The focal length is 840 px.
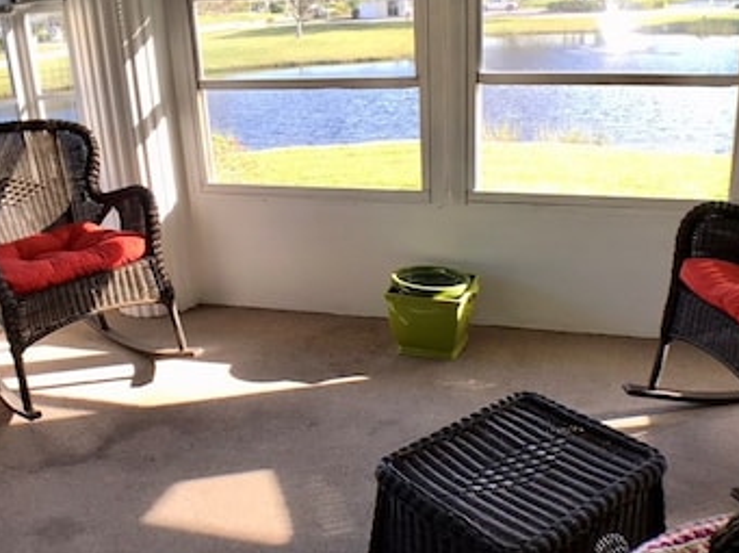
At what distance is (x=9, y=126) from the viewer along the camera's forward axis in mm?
3437

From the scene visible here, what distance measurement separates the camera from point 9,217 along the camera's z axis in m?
3.41

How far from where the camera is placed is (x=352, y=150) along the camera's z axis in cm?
374

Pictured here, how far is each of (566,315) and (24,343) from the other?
83.6 inches

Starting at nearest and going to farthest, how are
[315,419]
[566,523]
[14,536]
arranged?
[566,523], [14,536], [315,419]

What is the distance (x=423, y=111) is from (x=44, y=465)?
77.7 inches

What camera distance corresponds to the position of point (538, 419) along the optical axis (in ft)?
6.83

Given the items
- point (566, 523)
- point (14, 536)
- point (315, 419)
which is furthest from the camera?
point (315, 419)

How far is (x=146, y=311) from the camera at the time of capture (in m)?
3.89

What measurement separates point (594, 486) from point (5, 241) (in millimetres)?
2550

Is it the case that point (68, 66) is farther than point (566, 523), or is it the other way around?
point (68, 66)

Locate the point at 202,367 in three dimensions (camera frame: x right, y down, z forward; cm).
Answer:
(-67, 37, 340)

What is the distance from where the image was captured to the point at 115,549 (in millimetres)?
2304

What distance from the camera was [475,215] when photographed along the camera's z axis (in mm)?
3570

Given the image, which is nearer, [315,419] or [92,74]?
[315,419]

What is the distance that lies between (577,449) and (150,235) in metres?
2.02

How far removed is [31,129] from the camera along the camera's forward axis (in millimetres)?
3483

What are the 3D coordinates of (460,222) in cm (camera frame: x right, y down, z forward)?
(39, -23, 360)

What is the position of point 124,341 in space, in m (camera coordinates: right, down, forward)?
(-1.05, 0.28, 3.66)

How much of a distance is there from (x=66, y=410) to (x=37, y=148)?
1.11 meters

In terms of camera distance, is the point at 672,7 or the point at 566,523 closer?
the point at 566,523

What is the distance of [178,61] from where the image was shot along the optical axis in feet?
12.4

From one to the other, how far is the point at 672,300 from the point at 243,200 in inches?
77.2
